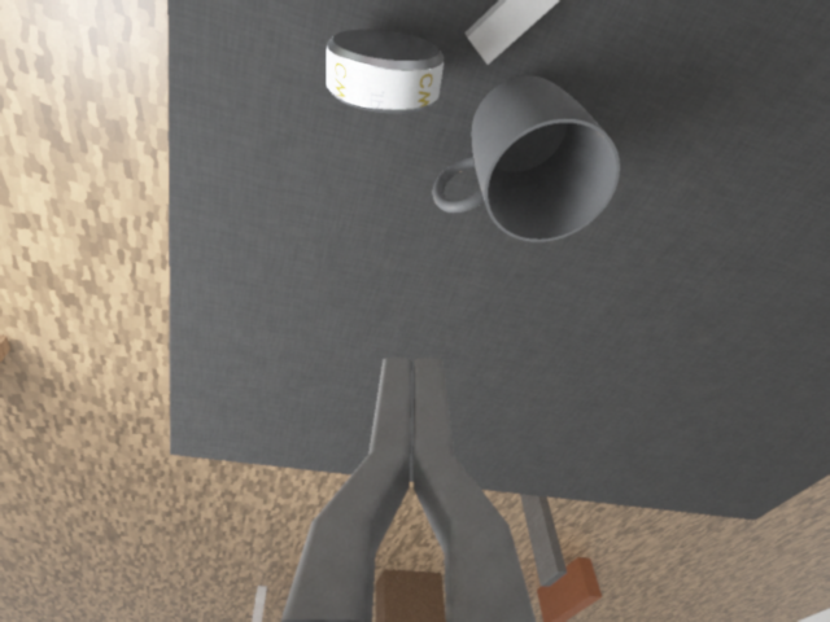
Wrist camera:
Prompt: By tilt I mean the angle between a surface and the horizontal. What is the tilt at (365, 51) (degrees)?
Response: 89 deg.

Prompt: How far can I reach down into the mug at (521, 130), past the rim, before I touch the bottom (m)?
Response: 0.11 m.

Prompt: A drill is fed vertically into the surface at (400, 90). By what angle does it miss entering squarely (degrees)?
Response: 14 deg.

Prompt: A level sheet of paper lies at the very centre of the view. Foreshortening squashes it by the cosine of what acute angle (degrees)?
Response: 42 deg.

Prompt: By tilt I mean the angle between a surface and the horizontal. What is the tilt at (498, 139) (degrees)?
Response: 90 deg.

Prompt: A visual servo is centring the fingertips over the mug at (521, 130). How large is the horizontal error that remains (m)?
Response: 0.13 m.

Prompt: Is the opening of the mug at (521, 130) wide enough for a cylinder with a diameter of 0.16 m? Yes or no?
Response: No.

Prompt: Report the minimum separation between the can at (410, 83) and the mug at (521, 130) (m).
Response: 0.04 m.

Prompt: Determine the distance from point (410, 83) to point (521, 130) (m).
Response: 0.08 m.

